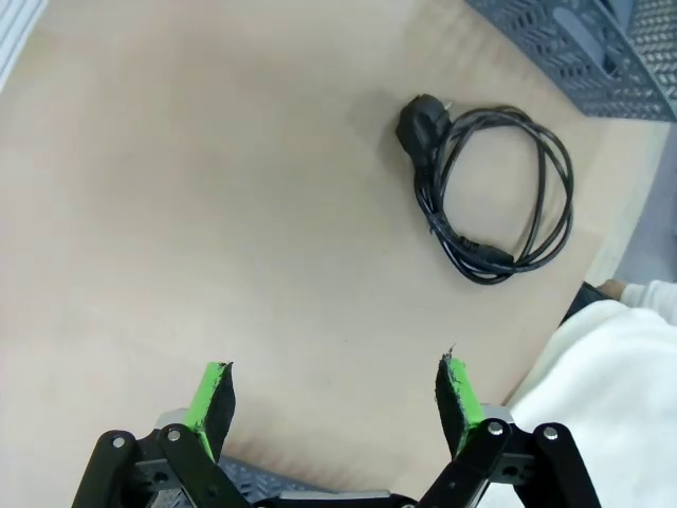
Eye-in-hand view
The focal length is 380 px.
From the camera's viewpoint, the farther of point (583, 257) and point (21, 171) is point (583, 257).
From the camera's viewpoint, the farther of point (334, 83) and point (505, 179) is point (505, 179).
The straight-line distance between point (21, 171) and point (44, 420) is 248 mm.
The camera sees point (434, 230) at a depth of 305 mm.
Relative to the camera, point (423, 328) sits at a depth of 339 mm.
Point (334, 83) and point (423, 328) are 224 mm apart.
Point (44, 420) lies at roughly 287 mm from the camera.
